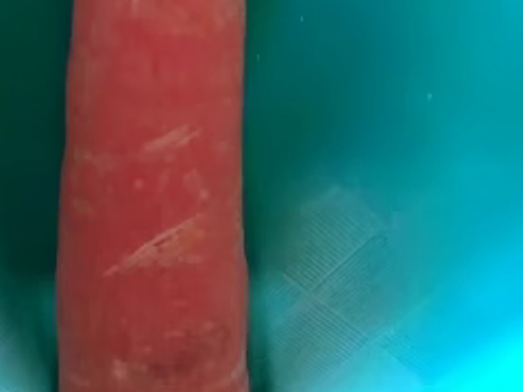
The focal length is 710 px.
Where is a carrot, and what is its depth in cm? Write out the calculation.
Location: (153, 268)
Endpoints: (60, 256), (243, 253)
Apparent size = sqrt((243 - 60)**2 + (256 - 253)**2) = 183 px
Real size ~ 1.9 cm
Distance from the camera = focal length * real size / apparent size = 710 * 1.9 / 183 = 7.4 cm
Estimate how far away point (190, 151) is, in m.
0.07
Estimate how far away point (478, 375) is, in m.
0.10
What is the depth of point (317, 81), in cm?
7.6
